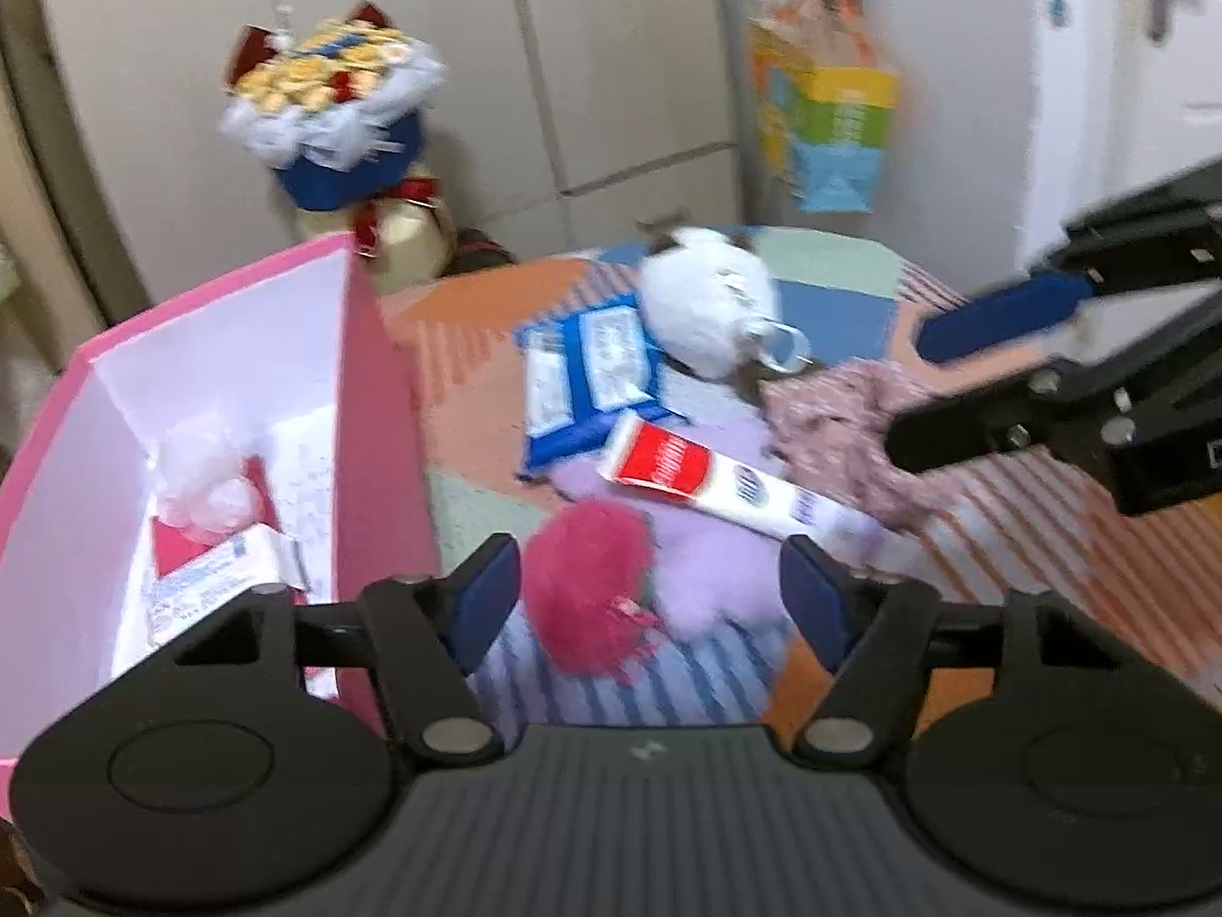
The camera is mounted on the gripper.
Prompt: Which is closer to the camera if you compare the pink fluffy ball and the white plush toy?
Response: The pink fluffy ball

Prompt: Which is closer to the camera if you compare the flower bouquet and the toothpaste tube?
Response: The toothpaste tube

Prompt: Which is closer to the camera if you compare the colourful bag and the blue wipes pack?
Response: The blue wipes pack

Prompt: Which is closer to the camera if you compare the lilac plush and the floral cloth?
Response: The lilac plush

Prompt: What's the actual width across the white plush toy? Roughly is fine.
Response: About 0.07 m

